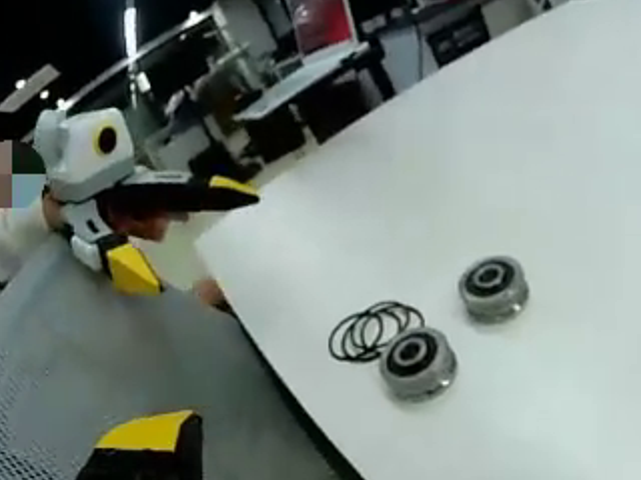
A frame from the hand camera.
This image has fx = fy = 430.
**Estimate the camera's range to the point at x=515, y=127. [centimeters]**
42 cm

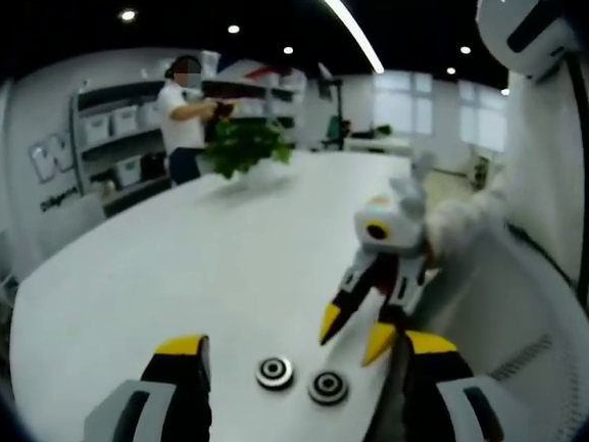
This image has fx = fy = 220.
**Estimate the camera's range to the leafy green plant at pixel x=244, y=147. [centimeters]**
76 cm

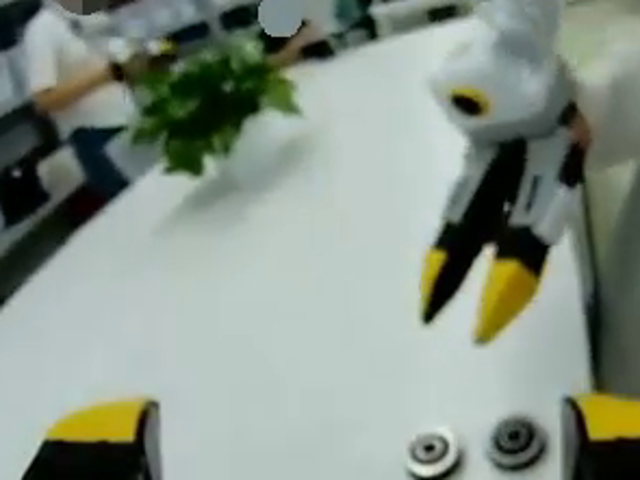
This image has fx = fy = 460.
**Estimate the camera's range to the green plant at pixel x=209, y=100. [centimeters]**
83 cm

